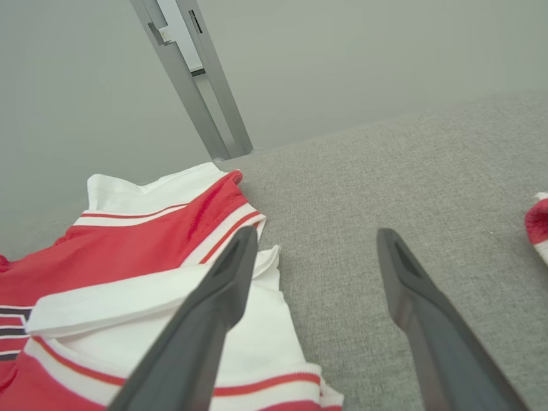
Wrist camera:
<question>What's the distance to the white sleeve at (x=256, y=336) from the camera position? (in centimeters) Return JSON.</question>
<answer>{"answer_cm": 14.8}</answer>
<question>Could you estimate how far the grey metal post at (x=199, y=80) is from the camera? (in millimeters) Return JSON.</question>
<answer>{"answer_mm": 595}</answer>
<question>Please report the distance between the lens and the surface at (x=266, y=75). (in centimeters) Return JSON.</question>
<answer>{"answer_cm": 57.6}</answer>
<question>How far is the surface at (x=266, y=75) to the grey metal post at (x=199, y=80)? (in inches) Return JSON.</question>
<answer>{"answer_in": 5.0}</answer>
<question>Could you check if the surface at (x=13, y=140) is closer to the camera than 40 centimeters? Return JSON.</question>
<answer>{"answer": false}</answer>
